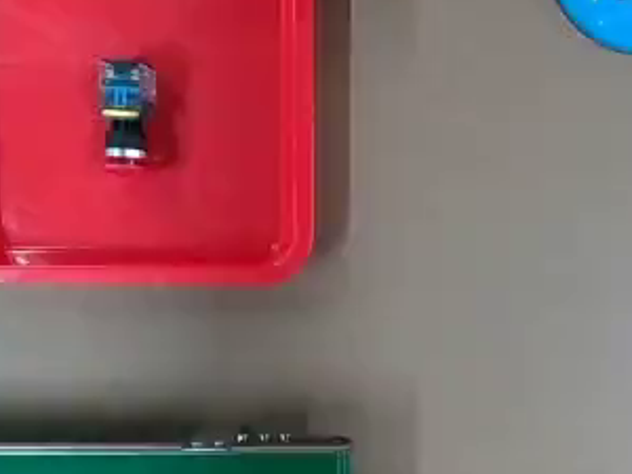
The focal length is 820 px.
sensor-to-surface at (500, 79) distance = 23.2 in.
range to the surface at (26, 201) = 24.2 in.
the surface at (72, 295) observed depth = 24.3 in.
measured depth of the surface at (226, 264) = 22.9 in.
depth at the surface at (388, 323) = 23.7 in.
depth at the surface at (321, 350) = 23.8 in.
